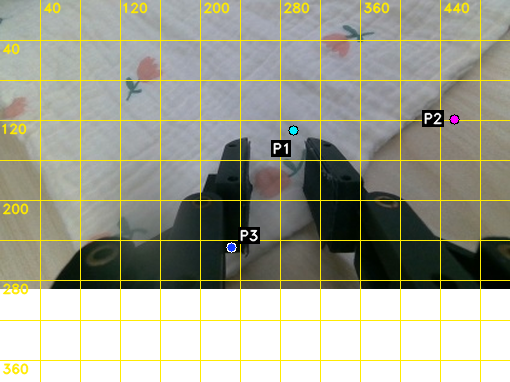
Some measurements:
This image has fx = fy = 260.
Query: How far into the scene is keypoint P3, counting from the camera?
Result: The camera is 0.075 metres from keypoint P3.
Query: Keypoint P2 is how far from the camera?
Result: Close to 0.117 metres.
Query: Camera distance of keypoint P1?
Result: The depth is 0.123 metres.
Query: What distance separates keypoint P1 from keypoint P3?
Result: Roughly 0.065 metres.
